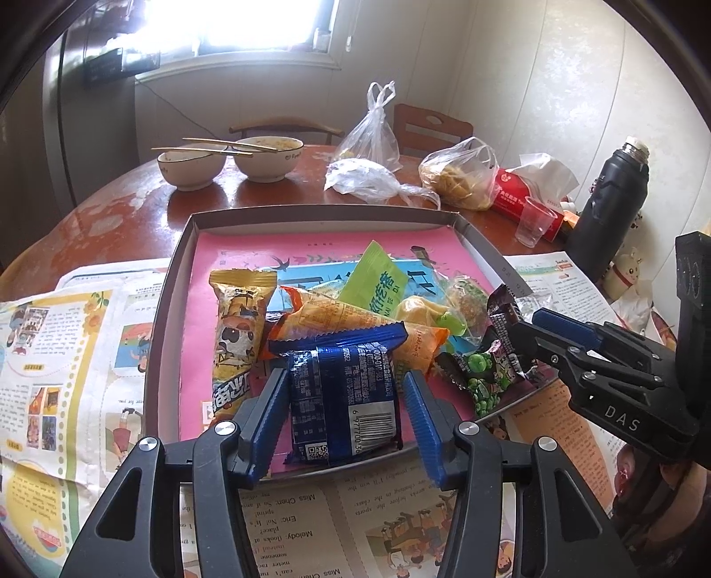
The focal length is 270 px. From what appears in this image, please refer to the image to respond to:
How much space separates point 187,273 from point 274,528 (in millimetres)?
190

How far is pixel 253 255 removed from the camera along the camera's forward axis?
0.231m

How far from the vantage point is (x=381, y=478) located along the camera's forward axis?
132 millimetres

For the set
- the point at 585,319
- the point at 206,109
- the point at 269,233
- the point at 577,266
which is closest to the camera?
the point at 269,233

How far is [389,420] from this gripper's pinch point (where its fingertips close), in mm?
29

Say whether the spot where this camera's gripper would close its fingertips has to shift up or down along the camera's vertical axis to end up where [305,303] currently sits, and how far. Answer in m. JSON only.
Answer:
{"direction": "up", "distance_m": 0.035}

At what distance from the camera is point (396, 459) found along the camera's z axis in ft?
0.461

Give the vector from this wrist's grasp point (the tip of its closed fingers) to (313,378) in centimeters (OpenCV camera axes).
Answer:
(-1.6, -0.2, -1.3)

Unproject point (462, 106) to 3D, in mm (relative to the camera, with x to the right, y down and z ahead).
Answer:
(560, -984, 1021)

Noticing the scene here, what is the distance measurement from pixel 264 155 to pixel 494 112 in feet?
3.699

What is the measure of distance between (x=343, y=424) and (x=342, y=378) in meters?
0.022

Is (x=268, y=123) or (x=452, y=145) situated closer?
(x=268, y=123)

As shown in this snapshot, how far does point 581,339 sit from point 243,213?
301mm

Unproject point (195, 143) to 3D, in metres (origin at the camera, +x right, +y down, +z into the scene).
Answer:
(-0.259, -0.268, 0.347)

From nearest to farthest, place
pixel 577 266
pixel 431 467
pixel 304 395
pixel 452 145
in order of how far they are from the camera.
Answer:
pixel 431 467 → pixel 304 395 → pixel 577 266 → pixel 452 145

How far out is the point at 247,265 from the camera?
0.727 feet

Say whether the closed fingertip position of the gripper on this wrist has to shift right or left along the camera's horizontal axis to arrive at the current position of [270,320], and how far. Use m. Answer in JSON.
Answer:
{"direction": "left", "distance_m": 0.044}

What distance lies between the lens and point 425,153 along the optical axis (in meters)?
1.097

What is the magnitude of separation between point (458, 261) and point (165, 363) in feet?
0.920

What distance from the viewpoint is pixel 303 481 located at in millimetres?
124

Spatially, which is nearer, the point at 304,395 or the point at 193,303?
the point at 304,395

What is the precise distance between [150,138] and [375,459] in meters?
1.381

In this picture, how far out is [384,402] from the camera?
0.121 meters

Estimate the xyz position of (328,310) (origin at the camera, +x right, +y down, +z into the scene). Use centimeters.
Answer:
(-1.1, 0.3, 14.3)

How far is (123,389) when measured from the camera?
0.133 m

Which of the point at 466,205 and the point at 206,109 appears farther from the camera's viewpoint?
the point at 206,109

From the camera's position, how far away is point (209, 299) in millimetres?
188
